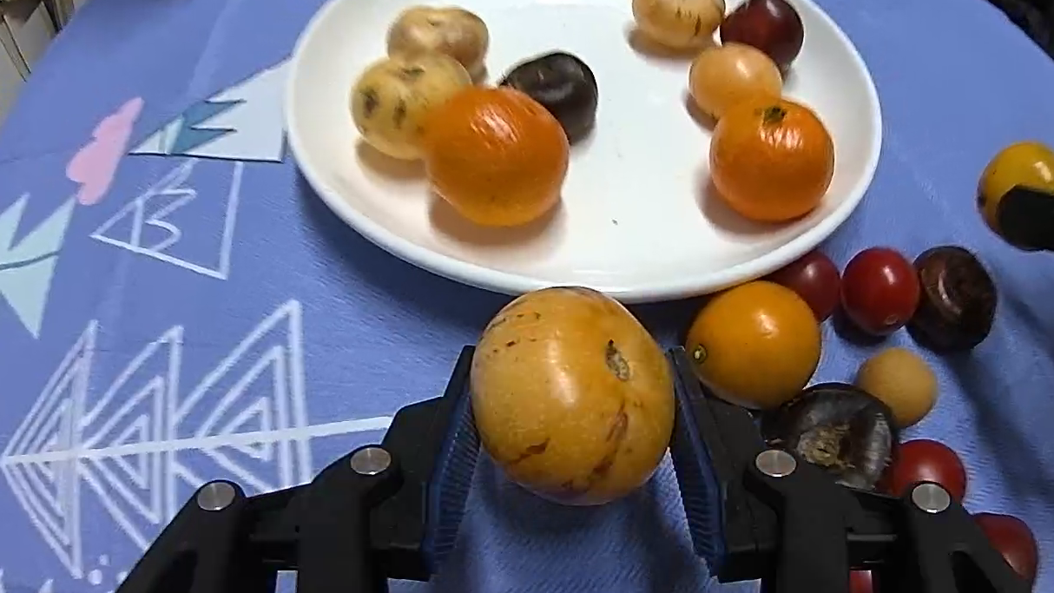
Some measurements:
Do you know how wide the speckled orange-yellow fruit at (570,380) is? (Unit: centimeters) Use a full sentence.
In reality, the speckled orange-yellow fruit at (570,380) is 3.8 cm wide.
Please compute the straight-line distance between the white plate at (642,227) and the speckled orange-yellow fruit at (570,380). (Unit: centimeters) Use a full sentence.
The real-world distance between the white plate at (642,227) and the speckled orange-yellow fruit at (570,380) is approximately 10.5 cm.
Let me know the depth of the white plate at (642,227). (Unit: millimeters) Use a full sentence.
From the lens, the white plate at (642,227) is about 187 mm away.
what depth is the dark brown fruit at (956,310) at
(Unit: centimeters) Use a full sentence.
Measured from the camera, the dark brown fruit at (956,310) is 15.5 cm away.
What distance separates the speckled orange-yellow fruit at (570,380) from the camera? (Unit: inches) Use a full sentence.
The camera is separated from the speckled orange-yellow fruit at (570,380) by 3.5 in.
